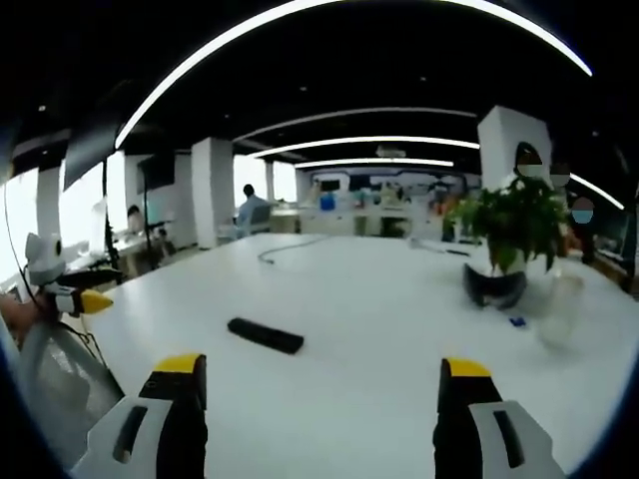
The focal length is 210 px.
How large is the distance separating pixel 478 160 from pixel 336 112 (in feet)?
11.534

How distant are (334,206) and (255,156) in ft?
9.090

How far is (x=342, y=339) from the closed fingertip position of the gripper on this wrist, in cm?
22.0

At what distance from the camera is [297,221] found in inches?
119.64

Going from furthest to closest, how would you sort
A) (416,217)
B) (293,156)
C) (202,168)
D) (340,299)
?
(293,156), (202,168), (416,217), (340,299)

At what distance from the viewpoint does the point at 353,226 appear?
2731mm

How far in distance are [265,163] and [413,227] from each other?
4210 millimetres

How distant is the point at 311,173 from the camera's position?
535.6cm

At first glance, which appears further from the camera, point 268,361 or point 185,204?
point 185,204

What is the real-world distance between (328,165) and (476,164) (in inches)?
150.21

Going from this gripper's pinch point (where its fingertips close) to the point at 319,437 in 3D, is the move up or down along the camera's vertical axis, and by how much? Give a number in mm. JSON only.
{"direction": "down", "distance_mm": 133}

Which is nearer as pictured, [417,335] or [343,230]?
[417,335]

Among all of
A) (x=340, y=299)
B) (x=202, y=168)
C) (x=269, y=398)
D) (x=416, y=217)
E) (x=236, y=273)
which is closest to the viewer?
(x=269, y=398)

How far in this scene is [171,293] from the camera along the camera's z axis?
1.618 feet

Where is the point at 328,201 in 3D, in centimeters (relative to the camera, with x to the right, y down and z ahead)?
(13.3, -92.5, 340.1)

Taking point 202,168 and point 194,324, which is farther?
point 202,168

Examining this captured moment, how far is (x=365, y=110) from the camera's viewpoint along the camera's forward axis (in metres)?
2.754

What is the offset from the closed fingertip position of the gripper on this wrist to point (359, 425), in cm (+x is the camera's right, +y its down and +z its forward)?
(3.1, 12.7, 4.5)

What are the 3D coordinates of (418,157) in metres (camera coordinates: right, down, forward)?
(2.443, -2.499, 4.442)

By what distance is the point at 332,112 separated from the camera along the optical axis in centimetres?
289.9

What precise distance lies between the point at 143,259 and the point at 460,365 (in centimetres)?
255.9

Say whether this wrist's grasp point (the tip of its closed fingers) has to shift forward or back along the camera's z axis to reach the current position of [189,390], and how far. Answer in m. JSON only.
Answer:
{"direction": "back", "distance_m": 0.066}

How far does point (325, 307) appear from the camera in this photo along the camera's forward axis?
43.6 centimetres

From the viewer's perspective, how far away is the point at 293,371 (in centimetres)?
26.2

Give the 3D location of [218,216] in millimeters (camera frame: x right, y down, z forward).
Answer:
(-1944, -778, 3614)

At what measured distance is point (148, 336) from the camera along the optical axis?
0.971 ft

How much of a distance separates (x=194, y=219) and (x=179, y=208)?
0.430 meters
